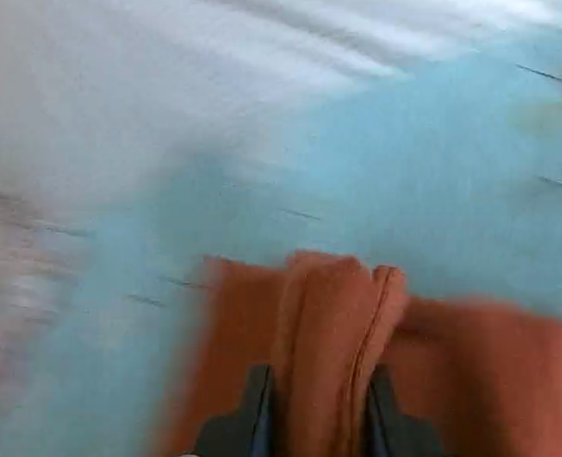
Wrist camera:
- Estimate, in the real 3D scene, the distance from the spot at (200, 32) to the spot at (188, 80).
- Roughly 54 millimeters.
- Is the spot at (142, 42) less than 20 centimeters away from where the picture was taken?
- No
